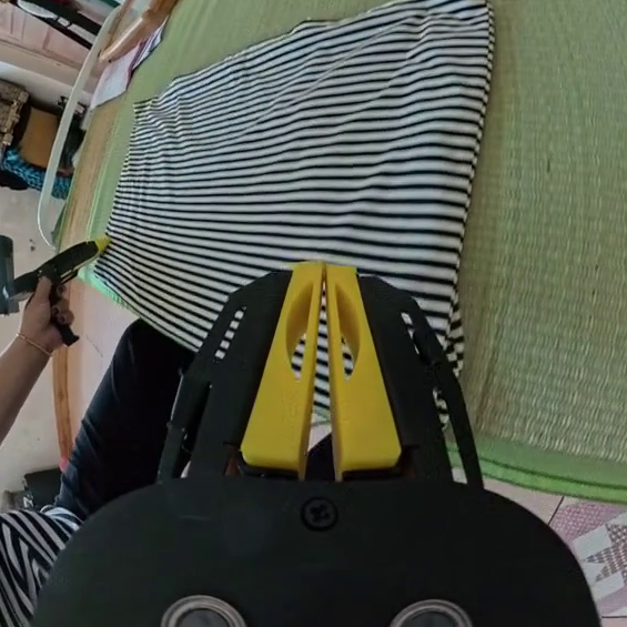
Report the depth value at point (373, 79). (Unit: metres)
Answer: About 0.253 m.
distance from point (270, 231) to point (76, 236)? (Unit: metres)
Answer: About 0.835 m.
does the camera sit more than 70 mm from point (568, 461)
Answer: Yes.
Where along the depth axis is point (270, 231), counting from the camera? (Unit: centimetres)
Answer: About 32.3 cm.
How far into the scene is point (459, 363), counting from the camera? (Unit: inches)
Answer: About 8.4 in.
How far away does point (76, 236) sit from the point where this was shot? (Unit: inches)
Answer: About 30.7 in.
